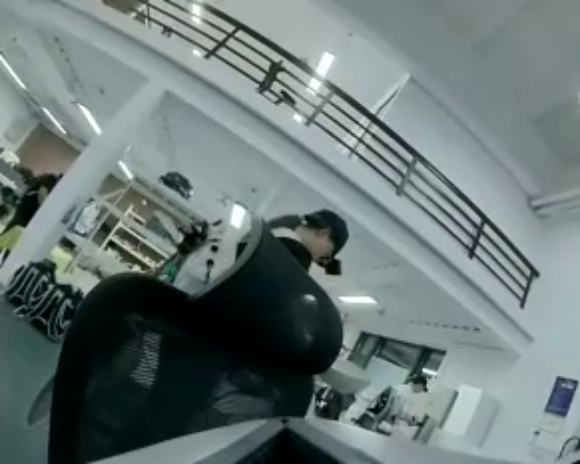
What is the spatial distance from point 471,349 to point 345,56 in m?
5.357

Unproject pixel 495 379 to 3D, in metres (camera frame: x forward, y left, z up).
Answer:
(3.316, -2.804, -1.939)

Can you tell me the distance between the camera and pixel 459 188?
12.196 ft

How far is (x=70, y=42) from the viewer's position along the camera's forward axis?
306.2 centimetres

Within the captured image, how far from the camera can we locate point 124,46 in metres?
2.691

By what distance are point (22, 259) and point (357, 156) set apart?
11.274ft

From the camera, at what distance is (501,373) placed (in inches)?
129.42

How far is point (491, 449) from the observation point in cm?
265.3

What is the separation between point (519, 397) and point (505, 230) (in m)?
2.297

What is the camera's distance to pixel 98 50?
9.201 ft

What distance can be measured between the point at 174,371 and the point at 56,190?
2809mm

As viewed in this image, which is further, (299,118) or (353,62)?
(353,62)

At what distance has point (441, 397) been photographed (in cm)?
347.4

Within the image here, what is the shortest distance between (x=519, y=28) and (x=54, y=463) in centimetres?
550.3

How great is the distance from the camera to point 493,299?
3.128m

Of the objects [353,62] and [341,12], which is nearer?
[341,12]

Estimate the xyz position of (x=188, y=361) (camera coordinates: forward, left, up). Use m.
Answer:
(0.359, 0.134, -0.168)

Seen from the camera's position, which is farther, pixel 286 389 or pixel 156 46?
pixel 156 46

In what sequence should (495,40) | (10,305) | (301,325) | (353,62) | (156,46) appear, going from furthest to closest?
(353,62) → (495,40) → (156,46) → (10,305) → (301,325)

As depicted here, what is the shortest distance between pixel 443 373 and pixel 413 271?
88.79 inches

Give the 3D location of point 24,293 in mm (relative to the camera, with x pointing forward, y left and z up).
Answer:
(1784, 1981, -413)

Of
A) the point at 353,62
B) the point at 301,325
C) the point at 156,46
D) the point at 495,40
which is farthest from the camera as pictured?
the point at 353,62

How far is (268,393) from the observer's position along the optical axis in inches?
18.82
